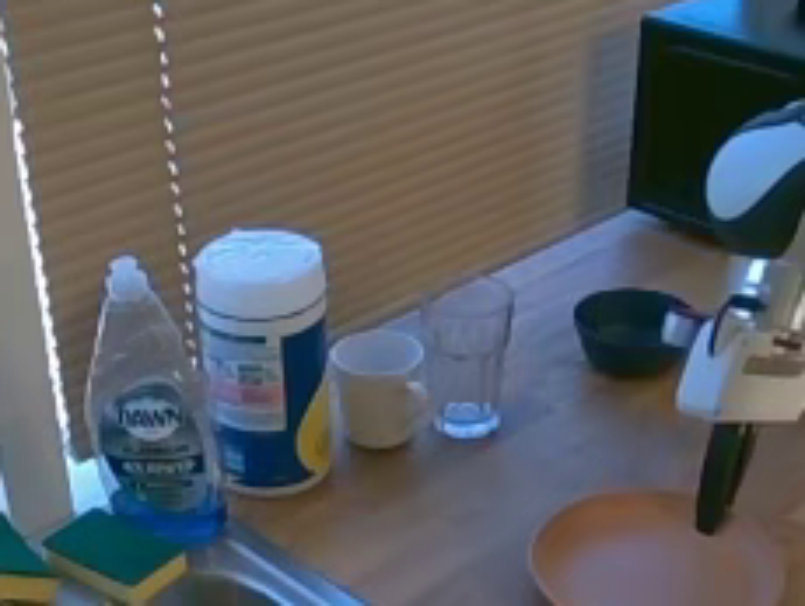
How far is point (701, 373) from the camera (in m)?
1.050
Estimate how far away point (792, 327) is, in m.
1.080
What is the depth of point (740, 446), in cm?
112.5
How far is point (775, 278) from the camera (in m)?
1.075
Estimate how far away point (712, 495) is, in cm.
113.7
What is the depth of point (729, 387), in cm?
105.4
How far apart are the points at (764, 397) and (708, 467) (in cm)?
7.2
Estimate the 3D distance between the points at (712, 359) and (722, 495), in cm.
13.9
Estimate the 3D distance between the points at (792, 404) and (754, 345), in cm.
12.7
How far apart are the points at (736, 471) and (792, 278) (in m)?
0.164
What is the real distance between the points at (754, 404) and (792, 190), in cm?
22.1
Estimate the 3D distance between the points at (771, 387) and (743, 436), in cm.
4.5
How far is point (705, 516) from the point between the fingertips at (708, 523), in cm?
1.1
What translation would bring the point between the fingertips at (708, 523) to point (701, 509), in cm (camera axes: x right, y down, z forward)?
-0.7, -1.2, -0.6
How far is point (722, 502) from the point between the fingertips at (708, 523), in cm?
2.8
